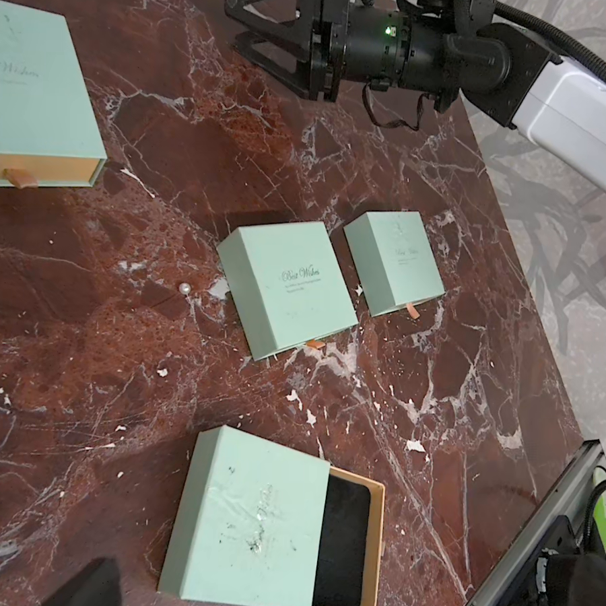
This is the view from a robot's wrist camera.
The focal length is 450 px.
Query: Quick one: is the closed box under 40 millimeters wide?
A) No
B) Yes
Result: A
Query: the depth at the closed box?
A) 84 millimeters
B) 136 millimeters
C) 351 millimeters
D) 218 millimeters
Result: C
